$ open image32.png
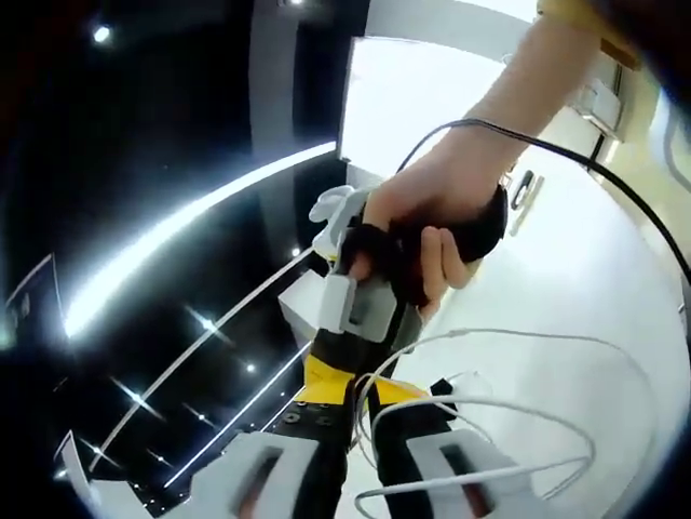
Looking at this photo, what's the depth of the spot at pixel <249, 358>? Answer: 3.48 metres
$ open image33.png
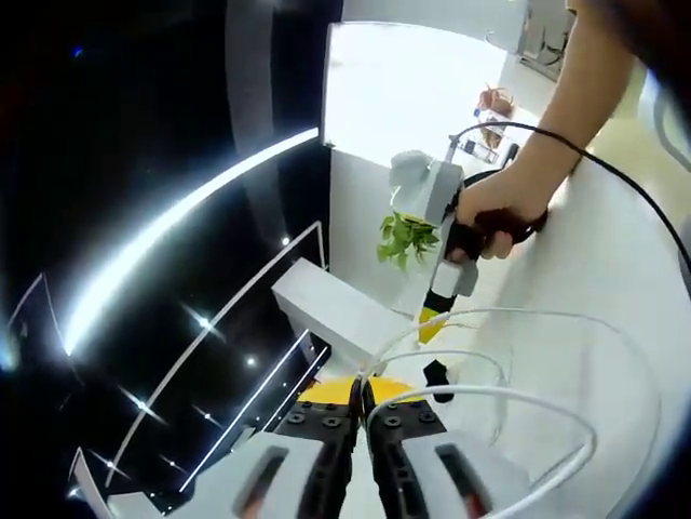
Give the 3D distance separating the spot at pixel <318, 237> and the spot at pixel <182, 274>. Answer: 2.33 metres
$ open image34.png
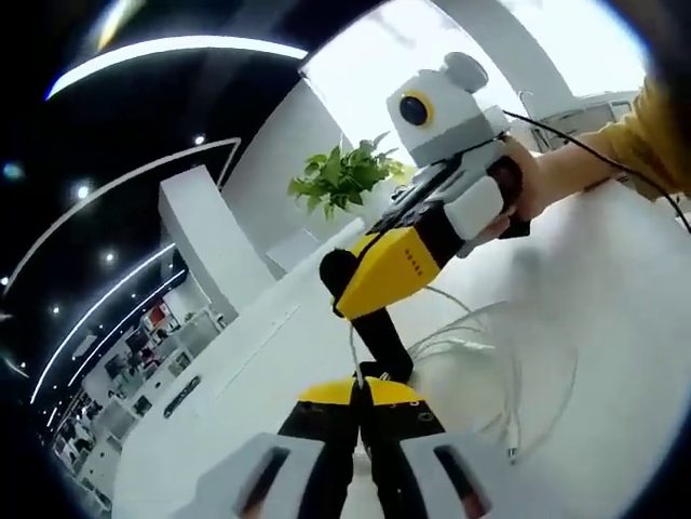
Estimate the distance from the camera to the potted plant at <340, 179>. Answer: 0.69 metres
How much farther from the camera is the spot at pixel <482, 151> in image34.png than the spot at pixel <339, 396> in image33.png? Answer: 0.02 metres
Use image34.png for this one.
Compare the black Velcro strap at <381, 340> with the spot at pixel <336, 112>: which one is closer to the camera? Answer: the black Velcro strap at <381, 340>
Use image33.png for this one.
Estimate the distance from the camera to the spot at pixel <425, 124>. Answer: 1.84 metres
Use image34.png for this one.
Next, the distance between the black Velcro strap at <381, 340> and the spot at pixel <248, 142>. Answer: 3.56 metres
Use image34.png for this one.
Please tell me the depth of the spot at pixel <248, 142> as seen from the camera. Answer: 2.64 metres
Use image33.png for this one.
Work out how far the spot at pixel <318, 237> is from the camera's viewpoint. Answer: 3.84 metres
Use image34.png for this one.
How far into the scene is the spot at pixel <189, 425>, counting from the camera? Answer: 0.23 metres
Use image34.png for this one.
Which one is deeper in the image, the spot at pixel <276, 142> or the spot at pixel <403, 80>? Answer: the spot at pixel <276, 142>
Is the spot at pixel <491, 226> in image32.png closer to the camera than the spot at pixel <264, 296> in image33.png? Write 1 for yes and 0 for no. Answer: 1
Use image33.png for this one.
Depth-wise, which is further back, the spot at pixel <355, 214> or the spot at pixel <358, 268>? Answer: the spot at pixel <358, 268>
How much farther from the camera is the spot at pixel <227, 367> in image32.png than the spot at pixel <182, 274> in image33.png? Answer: 1.18 metres
